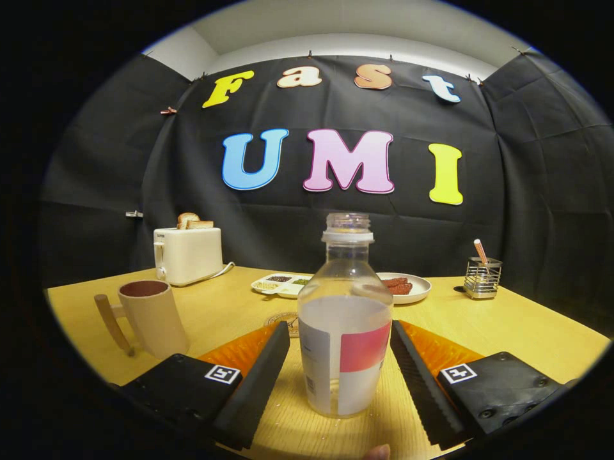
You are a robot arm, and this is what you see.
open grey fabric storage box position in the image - No open grey fabric storage box visible.
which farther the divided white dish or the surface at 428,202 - The surface at 428,202.
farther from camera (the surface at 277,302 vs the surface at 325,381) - The surface at 277,302.
